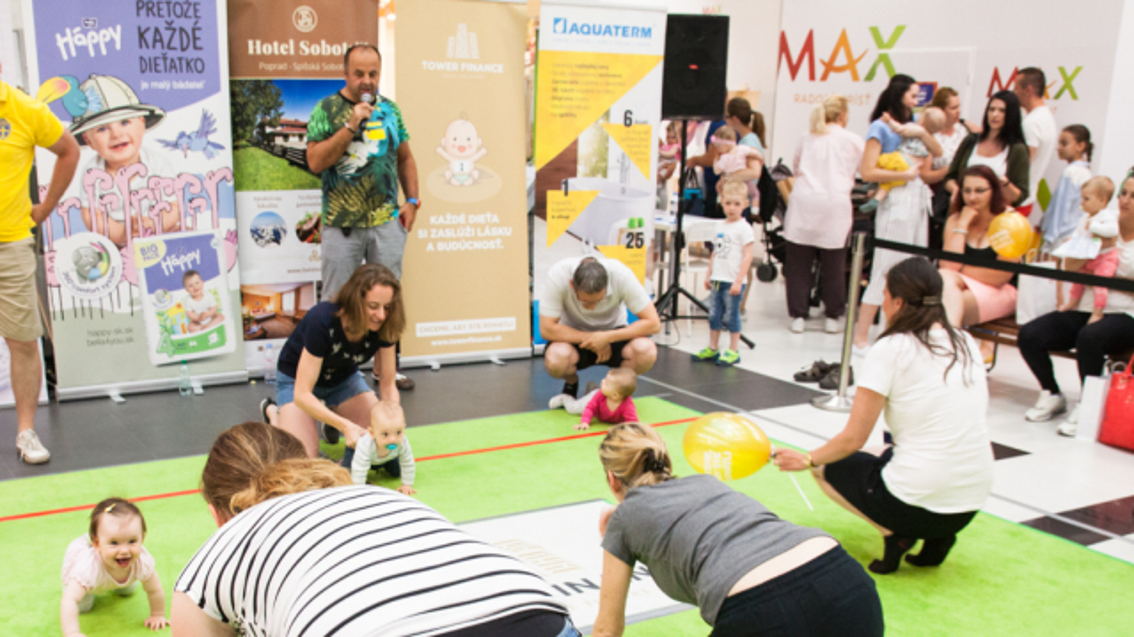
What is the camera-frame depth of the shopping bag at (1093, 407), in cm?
571.5
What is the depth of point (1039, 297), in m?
6.199
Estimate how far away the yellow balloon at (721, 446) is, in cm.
411.9
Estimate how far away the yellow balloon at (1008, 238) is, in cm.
593.8
